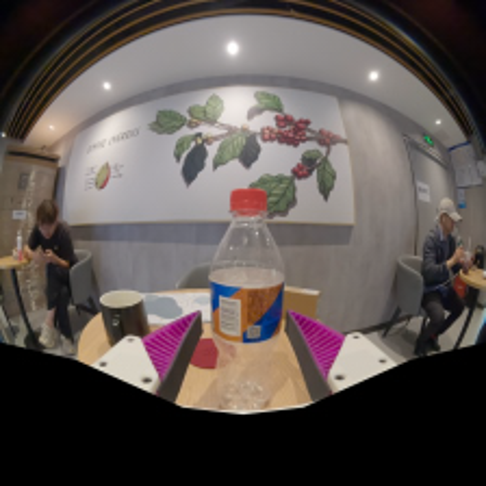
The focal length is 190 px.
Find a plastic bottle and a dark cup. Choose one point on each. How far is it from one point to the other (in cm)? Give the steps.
Plastic bottle: at (246, 278), depth ≈ 12.8 cm
Dark cup: at (124, 313), depth ≈ 24.2 cm
Offset across the image ≈ 20.9 cm
Depth offset = 24.2 − 12.8 = 11.4 cm
Total distance = √(offset across the image² + depth offset²) = √(20.9² + 11.4²) = 23.8 cm
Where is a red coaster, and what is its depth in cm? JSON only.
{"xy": [205, 354], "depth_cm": 28.1}
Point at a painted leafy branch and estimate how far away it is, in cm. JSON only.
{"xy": [241, 144], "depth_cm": 125.7}
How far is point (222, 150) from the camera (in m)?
1.269
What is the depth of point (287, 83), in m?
1.182
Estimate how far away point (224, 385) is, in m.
0.156
